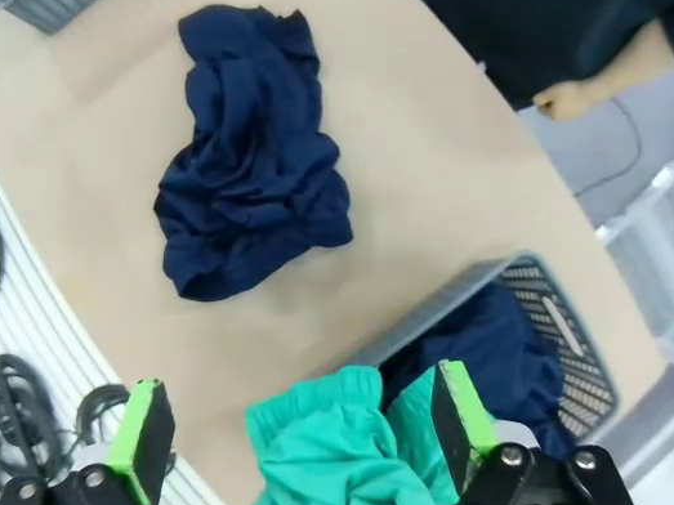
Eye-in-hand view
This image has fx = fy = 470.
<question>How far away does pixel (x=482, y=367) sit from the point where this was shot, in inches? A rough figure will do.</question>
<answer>~15 in</answer>
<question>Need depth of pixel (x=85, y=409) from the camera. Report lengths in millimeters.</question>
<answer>~669 mm</answer>
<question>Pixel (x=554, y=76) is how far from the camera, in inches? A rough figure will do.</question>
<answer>~25 in</answer>
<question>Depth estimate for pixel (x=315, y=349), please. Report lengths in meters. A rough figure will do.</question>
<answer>~0.54 m</answer>
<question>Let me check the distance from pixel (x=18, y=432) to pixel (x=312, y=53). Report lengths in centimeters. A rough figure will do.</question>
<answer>~75 cm</answer>
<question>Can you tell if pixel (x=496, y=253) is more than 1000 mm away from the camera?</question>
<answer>nope</answer>
